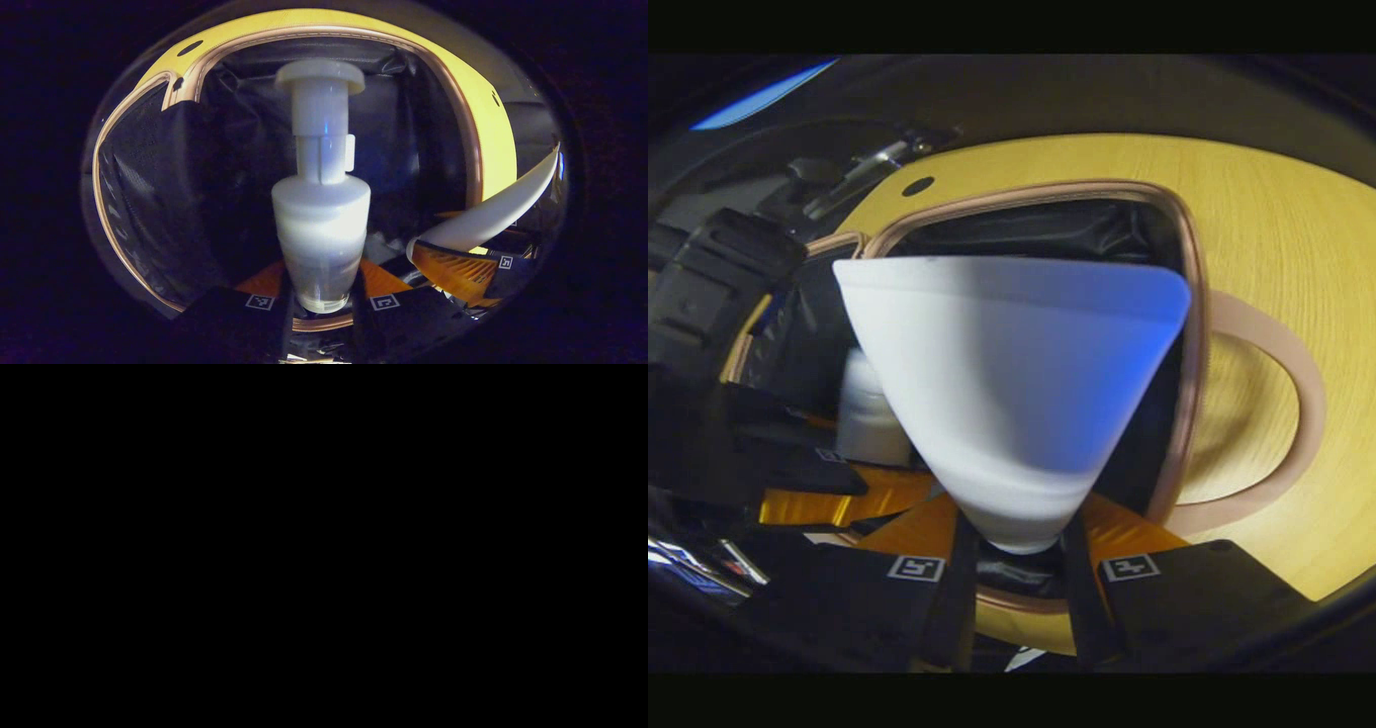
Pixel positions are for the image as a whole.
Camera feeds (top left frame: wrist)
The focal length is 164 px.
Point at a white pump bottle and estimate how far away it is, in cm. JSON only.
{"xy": [322, 217], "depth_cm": 6.6}
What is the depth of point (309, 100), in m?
0.060
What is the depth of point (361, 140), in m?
0.158
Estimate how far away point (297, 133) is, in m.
0.066
